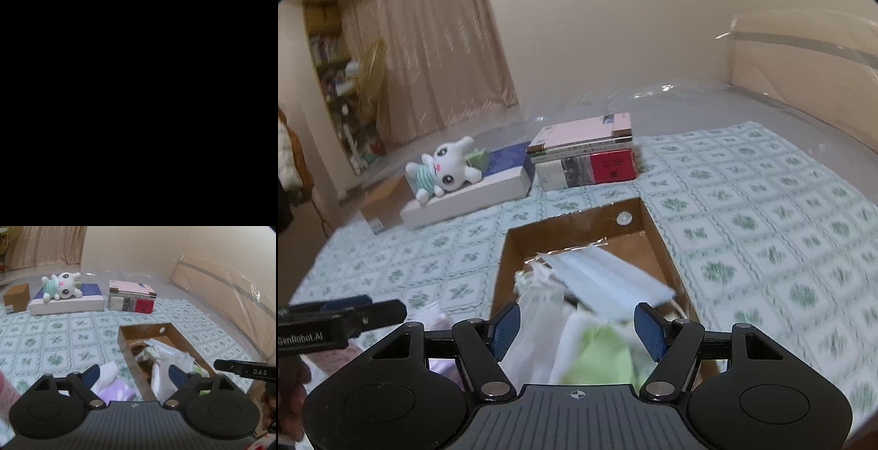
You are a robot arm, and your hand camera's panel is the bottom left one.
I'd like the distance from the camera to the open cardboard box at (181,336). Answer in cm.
approx. 44.0 cm
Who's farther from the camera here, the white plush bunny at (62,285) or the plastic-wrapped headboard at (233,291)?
the plastic-wrapped headboard
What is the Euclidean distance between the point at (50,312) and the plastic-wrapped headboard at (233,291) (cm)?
approx. 142.5 cm
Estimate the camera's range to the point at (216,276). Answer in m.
approx. 1.065 m
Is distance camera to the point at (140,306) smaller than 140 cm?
yes
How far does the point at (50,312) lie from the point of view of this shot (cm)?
approx. 47.1 cm
